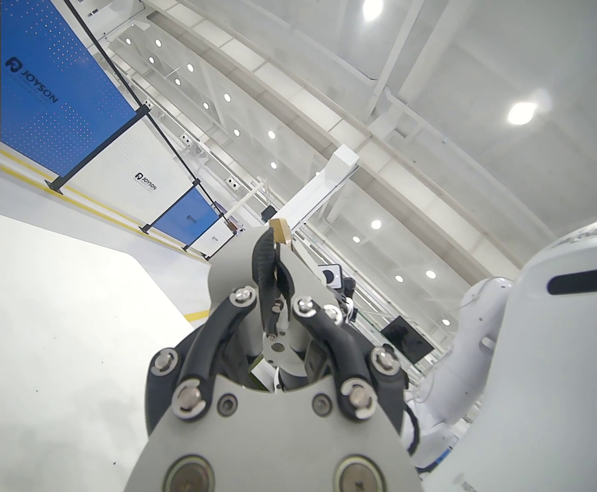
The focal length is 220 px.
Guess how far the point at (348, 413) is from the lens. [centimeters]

6.4 centimeters.

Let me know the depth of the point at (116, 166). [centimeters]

224.7 centimeters.

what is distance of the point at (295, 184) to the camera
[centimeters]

704.6 centimeters.

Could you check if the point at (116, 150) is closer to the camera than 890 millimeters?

No.

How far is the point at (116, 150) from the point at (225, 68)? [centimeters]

554.1 centimeters.

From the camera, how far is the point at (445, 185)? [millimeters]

5339 millimeters.

